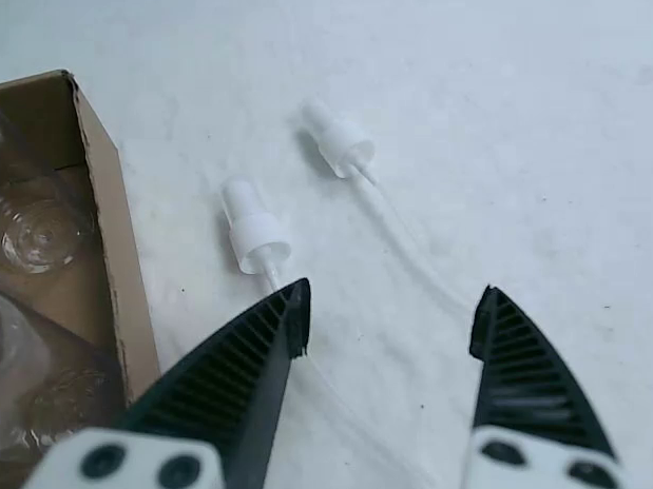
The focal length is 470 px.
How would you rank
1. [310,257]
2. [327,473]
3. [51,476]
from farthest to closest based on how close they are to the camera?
[310,257], [327,473], [51,476]

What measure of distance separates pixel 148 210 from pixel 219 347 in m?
0.157

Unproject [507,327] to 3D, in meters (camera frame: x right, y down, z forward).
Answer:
(0.041, 0.019, 0.108)

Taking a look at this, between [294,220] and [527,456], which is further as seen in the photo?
[294,220]

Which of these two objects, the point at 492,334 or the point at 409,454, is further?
the point at 409,454

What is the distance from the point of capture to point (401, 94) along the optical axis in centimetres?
28.5

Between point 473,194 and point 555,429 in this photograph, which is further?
point 473,194

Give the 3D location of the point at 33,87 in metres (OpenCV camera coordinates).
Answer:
(-0.114, -0.061, 0.187)

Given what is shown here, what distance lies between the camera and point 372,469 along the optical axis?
0.180 m

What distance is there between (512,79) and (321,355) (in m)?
0.209

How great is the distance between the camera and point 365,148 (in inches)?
9.77

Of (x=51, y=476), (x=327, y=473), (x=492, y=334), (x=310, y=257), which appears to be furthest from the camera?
(x=310, y=257)

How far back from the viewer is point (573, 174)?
0.252 meters

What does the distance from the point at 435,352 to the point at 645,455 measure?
87 mm

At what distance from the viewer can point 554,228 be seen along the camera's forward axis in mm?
235

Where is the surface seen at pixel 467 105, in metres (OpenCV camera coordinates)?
(0.084, -0.082, 0.280)

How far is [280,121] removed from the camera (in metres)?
0.274

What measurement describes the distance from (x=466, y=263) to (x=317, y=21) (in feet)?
0.658

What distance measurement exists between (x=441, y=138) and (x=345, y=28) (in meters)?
0.112

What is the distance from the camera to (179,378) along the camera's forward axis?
9.4 centimetres

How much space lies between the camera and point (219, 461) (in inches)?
2.92

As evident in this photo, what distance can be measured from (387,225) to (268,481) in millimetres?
125

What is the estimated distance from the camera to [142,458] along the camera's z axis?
7.2cm
